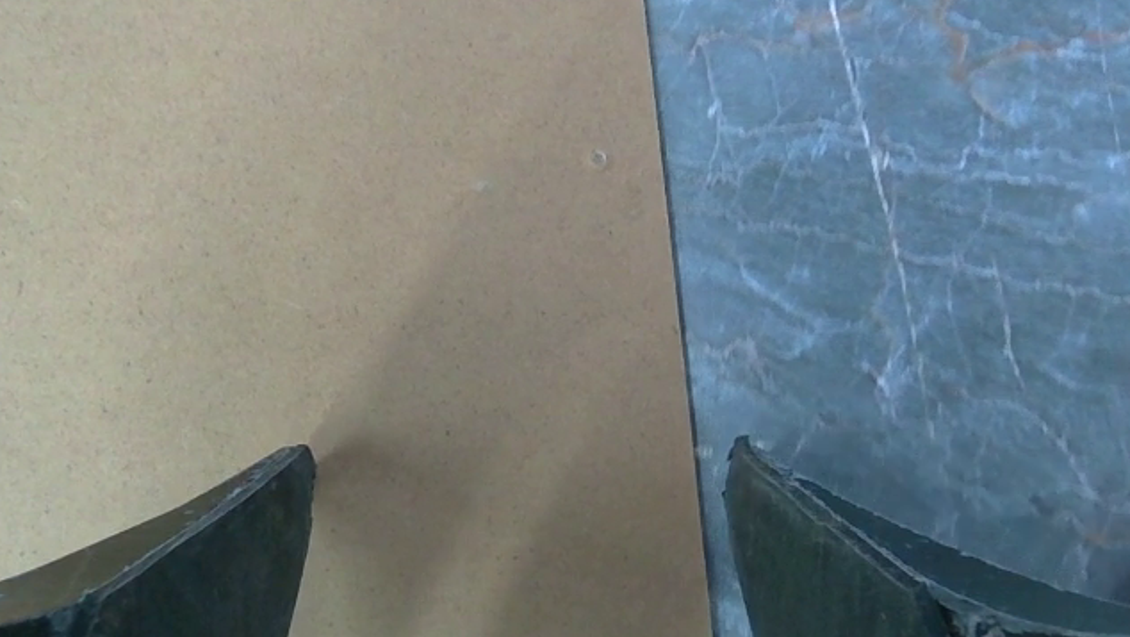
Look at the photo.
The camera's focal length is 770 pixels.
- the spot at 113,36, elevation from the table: 1.8 centimeters
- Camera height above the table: 16.7 centimeters
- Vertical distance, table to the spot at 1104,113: 0.0 centimeters
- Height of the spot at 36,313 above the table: 2.1 centimeters
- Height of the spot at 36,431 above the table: 2.0 centimeters
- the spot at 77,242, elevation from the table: 1.9 centimeters
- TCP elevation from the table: 2.9 centimeters
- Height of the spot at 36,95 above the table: 2.1 centimeters
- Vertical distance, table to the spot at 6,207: 2.2 centimeters
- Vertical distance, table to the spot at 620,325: 0.0 centimeters
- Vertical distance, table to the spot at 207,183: 1.5 centimeters
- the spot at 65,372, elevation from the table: 1.9 centimeters
